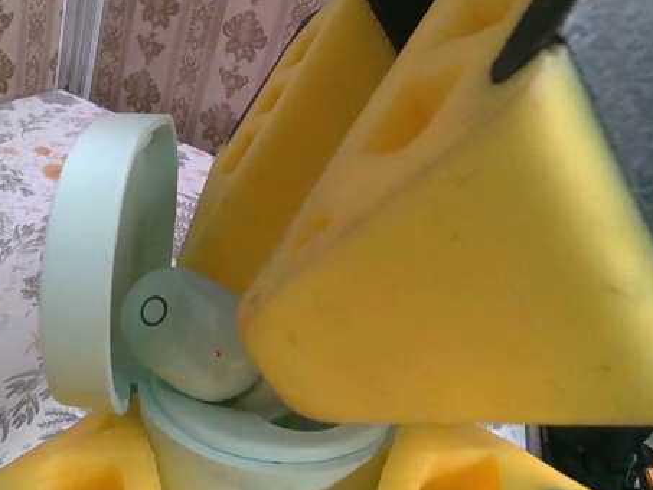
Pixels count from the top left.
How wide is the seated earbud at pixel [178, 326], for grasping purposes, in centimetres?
2.1 cm.

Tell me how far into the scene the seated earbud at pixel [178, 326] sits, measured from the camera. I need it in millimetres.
77 mm.

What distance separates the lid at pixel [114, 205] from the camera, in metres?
0.062 m.

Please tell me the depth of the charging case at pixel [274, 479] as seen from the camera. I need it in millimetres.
66 mm.

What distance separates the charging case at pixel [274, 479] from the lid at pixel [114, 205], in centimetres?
3.7 cm.

